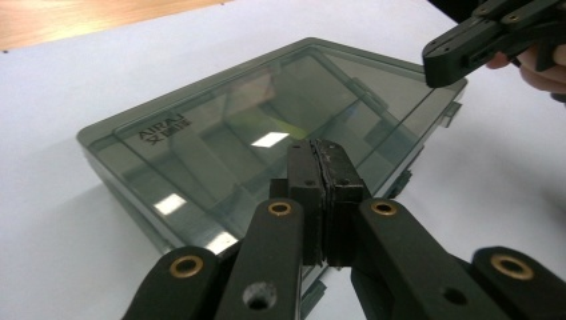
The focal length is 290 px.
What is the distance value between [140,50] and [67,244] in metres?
0.171

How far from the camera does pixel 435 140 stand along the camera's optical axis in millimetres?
312

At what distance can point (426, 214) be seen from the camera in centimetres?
25.2

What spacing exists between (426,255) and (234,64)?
25.9 centimetres

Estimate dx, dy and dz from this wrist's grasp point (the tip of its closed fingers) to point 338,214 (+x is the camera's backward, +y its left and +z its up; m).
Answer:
(0.031, -0.006, -0.013)

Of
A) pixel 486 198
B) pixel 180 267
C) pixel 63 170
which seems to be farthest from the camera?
pixel 486 198

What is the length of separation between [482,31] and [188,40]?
0.783ft

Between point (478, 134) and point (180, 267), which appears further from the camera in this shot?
point (478, 134)

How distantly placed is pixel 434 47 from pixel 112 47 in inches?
9.88

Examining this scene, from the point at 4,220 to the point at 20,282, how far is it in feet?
0.118

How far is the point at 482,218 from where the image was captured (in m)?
0.270

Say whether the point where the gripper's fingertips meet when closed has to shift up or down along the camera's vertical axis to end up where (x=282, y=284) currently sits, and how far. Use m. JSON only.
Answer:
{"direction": "down", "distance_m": 0.020}

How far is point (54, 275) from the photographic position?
15.1cm

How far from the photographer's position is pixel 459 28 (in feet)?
0.643

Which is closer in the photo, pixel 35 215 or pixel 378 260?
pixel 378 260

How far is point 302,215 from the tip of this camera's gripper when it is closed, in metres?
0.041

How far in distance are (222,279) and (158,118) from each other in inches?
5.82

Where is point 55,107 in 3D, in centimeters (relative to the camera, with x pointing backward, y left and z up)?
(-19.9, 15.8, 3.7)

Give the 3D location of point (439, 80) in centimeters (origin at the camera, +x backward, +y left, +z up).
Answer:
(-19.0, -10.3, 5.2)

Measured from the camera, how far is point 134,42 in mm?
254

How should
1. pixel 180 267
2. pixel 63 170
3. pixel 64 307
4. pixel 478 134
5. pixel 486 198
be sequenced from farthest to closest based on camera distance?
pixel 478 134, pixel 486 198, pixel 63 170, pixel 64 307, pixel 180 267

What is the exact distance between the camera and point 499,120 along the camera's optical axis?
37.4 centimetres

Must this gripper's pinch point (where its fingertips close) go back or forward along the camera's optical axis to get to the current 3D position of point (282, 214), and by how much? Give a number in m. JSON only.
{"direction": "back", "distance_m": 0.038}

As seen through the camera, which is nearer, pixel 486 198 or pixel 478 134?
pixel 486 198

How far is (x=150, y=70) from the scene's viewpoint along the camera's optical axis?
0.798 feet

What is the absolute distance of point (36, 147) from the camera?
0.596ft

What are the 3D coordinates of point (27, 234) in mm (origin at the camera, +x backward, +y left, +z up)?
(-157, 139, -40)
